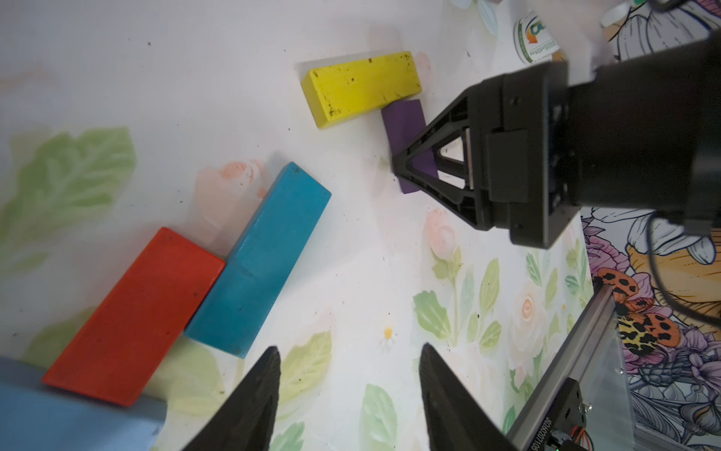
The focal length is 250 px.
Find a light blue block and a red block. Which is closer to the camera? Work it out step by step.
Light blue block: pixel (229, 318), depth ≈ 11.7 cm
Red block: pixel (106, 365), depth ≈ 9.5 cm
Comparison: 9.5 < 11.7
Closer to the camera: red block
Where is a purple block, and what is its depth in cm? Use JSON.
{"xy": [404, 121], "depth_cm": 18.1}
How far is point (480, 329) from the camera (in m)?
0.241
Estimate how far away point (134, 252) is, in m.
0.111
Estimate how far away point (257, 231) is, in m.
0.125
